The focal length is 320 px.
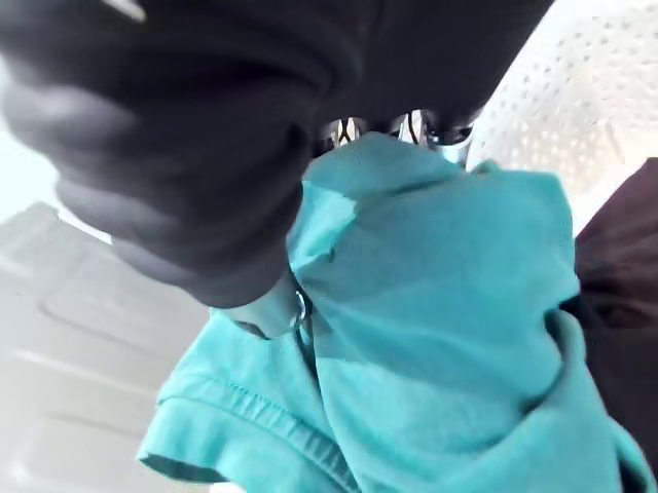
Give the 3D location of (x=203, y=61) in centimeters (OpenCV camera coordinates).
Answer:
(-1.5, -2.8, 4.6)

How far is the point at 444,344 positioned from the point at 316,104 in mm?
79

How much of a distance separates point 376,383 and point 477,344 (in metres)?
0.034

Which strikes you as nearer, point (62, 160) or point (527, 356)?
point (62, 160)

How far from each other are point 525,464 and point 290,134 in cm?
10.9

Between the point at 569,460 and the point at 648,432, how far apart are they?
0.116 meters

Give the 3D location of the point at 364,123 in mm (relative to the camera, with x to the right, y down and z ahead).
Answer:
(20, -54, 127)

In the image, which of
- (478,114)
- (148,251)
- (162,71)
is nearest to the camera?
(162,71)

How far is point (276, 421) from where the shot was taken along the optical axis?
109 mm

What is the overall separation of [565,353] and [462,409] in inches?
1.71

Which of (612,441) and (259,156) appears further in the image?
(612,441)

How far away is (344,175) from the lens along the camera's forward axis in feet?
0.383

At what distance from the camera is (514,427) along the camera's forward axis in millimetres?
98

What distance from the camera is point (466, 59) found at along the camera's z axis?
0.237 feet

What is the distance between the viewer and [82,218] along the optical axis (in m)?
0.062

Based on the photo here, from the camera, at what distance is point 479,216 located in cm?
10.8

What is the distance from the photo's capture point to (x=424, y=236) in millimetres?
106

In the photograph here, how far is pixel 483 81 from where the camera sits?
0.080 meters

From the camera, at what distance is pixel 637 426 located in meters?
0.163

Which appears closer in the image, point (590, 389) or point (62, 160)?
point (62, 160)

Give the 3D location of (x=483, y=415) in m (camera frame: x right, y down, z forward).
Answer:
(0.051, 0.046, 0.098)

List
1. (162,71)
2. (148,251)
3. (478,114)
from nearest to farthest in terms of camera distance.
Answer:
(162,71) < (148,251) < (478,114)

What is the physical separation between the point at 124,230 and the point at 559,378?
0.128m
